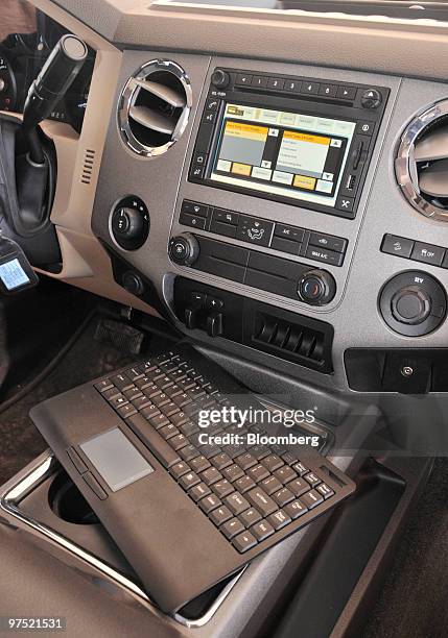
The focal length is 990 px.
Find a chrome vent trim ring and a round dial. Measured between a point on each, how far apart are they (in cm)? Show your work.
Chrome vent trim ring: at (155, 116), depth ~ 110.0 cm
Round dial: at (130, 223), depth ~ 108.7 cm
Offset in the image plane ~ 12.4 cm
Depth offset = 110.0 - 108.7 = 1.3 cm
Distance = sqrt(offset in the image plane**2 + depth offset**2) = sqrt(12.4**2 + 1.3**2) = 12.5 cm
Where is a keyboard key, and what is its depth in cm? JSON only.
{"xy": [154, 441], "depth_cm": 96.5}
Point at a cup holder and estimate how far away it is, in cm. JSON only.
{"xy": [70, 501], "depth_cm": 97.1}
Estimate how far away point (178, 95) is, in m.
1.076
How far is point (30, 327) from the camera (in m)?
1.311
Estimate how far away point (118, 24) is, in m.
1.100
